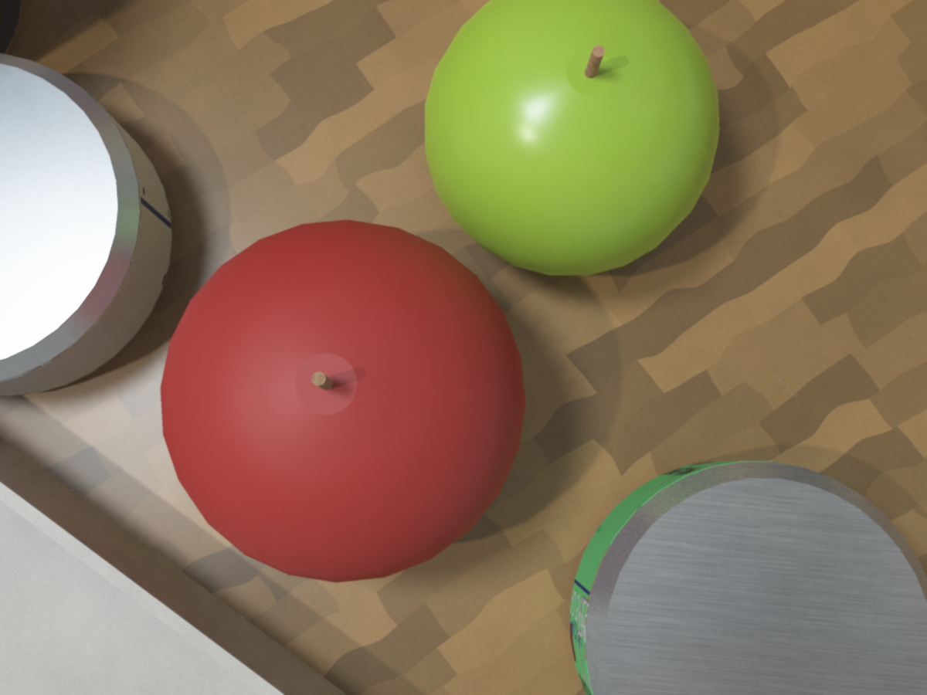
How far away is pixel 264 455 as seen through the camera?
0.566 ft

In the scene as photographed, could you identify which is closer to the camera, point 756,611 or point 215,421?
point 215,421

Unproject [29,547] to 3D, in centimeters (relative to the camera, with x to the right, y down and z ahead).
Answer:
(-11.5, 5.3, 23.8)

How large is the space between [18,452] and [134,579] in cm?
5.9

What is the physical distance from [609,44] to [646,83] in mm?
12

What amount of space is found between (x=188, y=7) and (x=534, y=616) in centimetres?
20.0

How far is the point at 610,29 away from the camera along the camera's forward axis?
19.4cm

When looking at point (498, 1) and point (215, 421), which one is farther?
point (498, 1)

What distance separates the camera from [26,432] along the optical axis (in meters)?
0.245

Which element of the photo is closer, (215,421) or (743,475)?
(215,421)

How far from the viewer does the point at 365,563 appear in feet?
0.610

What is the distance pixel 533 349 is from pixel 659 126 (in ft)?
0.256

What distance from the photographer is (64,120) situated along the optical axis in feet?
0.723

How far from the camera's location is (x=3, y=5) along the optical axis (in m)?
0.246

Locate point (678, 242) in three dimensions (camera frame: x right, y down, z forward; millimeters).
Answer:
(61, -30, 256)

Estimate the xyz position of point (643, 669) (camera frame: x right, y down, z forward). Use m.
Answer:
(0.041, 0.074, 0.206)

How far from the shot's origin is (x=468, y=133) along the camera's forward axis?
20.0 centimetres

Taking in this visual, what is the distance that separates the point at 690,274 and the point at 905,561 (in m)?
0.093

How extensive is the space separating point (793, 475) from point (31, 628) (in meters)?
0.198

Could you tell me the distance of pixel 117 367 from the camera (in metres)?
0.248

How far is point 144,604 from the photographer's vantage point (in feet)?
0.684
